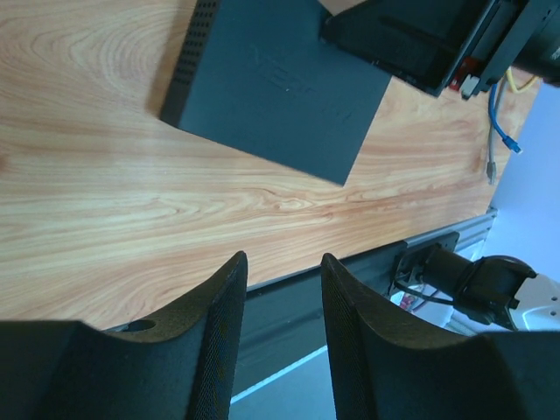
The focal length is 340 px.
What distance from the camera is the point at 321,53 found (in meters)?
0.21

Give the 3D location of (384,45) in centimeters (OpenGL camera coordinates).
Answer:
(5.7, 9.6, -19.6)

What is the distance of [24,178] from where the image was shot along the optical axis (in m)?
0.16

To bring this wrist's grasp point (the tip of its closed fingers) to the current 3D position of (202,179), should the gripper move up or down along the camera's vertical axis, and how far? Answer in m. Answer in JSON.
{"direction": "up", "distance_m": 0.042}

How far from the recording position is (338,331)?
10.1 centimetres

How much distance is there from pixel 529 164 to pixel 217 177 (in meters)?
0.69

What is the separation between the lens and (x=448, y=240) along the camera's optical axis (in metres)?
0.57

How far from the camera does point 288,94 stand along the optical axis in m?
0.21

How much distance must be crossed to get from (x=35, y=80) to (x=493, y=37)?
221mm

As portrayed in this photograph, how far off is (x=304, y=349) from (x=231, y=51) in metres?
0.34

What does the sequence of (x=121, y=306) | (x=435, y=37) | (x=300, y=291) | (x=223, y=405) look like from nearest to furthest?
1. (x=223, y=405)
2. (x=435, y=37)
3. (x=121, y=306)
4. (x=300, y=291)

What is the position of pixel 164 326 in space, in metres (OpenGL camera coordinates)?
(-0.024, -0.023, -0.068)

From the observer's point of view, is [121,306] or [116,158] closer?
[116,158]

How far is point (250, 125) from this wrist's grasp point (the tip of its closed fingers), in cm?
9.1

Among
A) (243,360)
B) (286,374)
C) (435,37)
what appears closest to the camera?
(435,37)

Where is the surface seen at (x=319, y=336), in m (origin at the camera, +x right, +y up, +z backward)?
(0.041, -0.151, -0.416)

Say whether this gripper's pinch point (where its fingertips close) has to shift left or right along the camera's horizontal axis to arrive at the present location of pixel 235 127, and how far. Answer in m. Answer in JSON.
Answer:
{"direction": "left", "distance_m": 0.028}

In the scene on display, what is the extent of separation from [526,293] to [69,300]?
47.3 cm

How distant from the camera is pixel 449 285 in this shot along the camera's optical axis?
1.614 feet

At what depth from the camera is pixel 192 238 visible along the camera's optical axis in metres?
0.24

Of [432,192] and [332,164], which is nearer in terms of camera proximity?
[332,164]

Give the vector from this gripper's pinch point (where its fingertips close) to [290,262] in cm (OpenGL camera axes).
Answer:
(0.6, -2.8, -17.8)

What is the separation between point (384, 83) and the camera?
267 mm

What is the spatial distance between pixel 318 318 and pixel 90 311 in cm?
25.2

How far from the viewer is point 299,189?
0.963 ft

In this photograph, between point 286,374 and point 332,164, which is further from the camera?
point 286,374

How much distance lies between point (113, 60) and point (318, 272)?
0.27 metres
